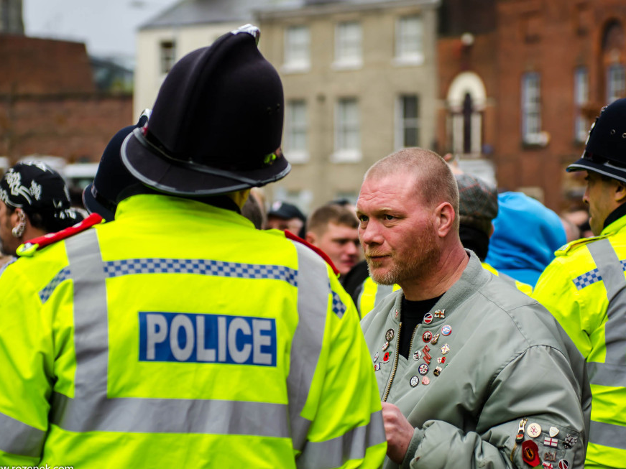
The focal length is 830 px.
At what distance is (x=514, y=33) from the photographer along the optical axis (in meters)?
29.2

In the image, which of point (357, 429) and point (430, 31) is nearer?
point (357, 429)

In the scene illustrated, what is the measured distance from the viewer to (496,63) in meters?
29.5

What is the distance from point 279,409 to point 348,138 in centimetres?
3140

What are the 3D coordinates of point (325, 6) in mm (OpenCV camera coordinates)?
(484, -9060, 32725)

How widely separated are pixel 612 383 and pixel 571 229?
4642mm

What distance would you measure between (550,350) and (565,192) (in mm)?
25568

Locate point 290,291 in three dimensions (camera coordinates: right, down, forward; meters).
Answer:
(-0.06, 0.14, 2.08)

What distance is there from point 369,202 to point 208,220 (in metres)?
1.02

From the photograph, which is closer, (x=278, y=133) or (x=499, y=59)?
(x=278, y=133)

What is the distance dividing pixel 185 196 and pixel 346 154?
102 ft

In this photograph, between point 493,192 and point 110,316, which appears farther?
point 493,192

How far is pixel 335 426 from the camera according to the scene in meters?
2.07

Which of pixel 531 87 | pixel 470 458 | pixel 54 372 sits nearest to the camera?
pixel 54 372

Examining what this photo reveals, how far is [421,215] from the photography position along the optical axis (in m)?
2.93

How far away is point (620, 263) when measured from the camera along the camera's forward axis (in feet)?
10.7

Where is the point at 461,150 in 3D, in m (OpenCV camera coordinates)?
(5.51, -3.12, 30.63)

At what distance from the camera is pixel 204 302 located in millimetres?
1982

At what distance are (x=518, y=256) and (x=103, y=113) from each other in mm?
36920

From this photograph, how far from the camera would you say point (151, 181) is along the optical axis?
79.0 inches

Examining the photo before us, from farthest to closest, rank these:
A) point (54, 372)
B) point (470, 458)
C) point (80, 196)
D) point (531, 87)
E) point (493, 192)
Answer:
point (531, 87), point (80, 196), point (493, 192), point (470, 458), point (54, 372)

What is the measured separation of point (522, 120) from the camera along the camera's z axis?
95.0 ft

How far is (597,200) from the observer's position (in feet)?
11.7
